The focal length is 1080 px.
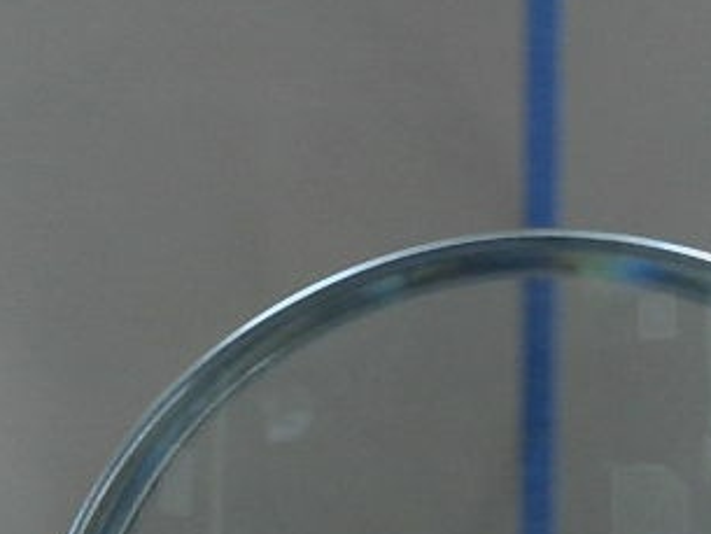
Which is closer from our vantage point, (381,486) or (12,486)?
(381,486)

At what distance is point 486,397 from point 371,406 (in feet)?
0.10

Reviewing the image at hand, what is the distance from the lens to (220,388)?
8.17 inches

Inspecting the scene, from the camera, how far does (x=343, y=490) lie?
11.44 inches

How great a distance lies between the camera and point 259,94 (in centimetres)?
31.2

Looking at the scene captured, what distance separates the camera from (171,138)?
315 millimetres

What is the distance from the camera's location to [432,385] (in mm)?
294

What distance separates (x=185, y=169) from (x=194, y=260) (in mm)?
26

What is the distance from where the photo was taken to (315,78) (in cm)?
31.0

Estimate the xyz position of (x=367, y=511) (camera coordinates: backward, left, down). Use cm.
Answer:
(-29.2, -0.3, 6.6)

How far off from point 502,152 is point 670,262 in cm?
11.4

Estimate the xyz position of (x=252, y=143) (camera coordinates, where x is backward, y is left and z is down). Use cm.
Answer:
(-31.3, 2.9, -3.5)

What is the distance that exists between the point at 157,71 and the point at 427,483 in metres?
0.14

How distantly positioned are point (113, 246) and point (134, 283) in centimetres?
1.2

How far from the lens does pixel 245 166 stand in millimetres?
313

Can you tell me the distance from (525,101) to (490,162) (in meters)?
0.02

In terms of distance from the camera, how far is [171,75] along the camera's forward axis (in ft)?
1.03

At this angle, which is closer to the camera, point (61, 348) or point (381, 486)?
point (381, 486)

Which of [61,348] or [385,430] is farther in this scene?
[61,348]

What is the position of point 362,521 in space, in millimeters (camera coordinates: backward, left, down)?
(-291, -2, 68)

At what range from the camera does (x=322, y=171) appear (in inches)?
12.24
